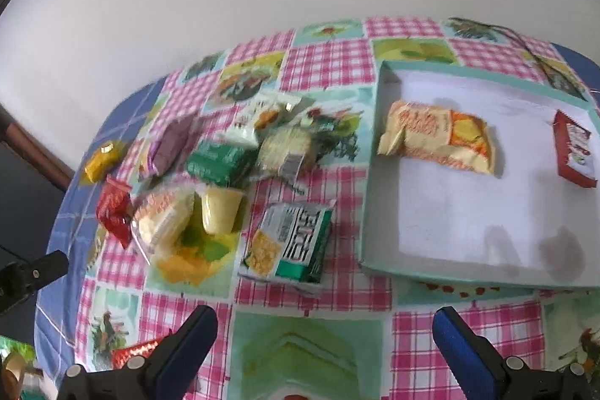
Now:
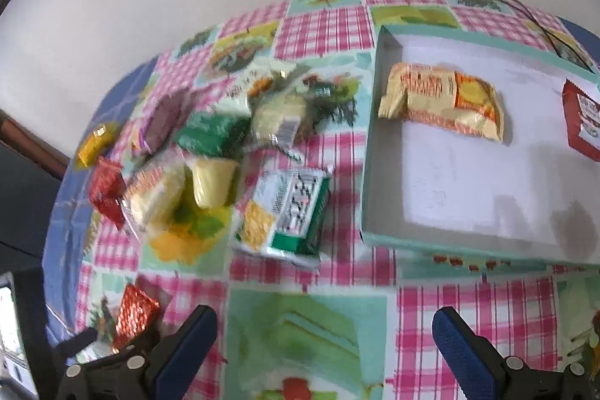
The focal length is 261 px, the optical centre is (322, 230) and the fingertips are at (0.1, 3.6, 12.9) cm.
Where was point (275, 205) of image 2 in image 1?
[281, 235]
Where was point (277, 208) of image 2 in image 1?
[283, 237]
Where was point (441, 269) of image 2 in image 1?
[434, 295]
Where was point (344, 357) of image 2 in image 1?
[343, 377]
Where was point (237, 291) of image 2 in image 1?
[242, 313]
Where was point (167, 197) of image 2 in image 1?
[177, 221]
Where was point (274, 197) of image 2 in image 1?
[280, 227]
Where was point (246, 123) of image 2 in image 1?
[253, 154]
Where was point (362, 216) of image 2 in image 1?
[361, 247]
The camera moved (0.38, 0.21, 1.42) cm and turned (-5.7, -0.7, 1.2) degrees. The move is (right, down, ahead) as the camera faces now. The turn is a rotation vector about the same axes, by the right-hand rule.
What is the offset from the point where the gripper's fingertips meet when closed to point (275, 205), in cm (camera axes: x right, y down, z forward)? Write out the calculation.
In image 1: (281, 235)
Lens distortion: small
Corrected for the turn = (281, 235) rotated by (5.7, 0.7, -1.2) degrees = (284, 210)
Parallax in x = 284 - 275 = 9 px, too small to triangulate
Depth by eye ≈ 17.1 cm
Right of the camera = (x - centre x) * depth / focal length = (275 - 322) * 17.1 / 261 = -3.1 cm
Down from the camera = (y - centre y) * depth / focal length = (205 - 230) * 17.1 / 261 = -1.6 cm
From the fingertips = (right, down, depth) - fingertips = (-3.1, -1.6, 17.1) - (0.1, 3.6, 12.9) = (-3.2, -5.2, 4.2) cm
Is that point where the fingertips would close? no
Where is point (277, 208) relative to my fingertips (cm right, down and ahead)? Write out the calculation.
In image 1: (283, 237)
Lens distortion: small
Corrected for the turn = (283, 237) rotated by (5.7, 0.7, -1.2) degrees = (286, 212)
Parallax in x = 286 - 277 = 9 px, too small to triangulate
Depth by eye ≈ 16.9 cm
Right of the camera = (x - centre x) * depth / focal length = (277 - 322) * 16.9 / 261 = -2.9 cm
Down from the camera = (y - centre y) * depth / focal length = (208 - 230) * 16.9 / 261 = -1.4 cm
From the fingertips = (right, down, depth) - fingertips = (-2.9, -1.4, 16.9) - (0.1, 3.6, 12.9) = (-3.0, -5.0, 4.0) cm
Is that point where the fingertips would close? no
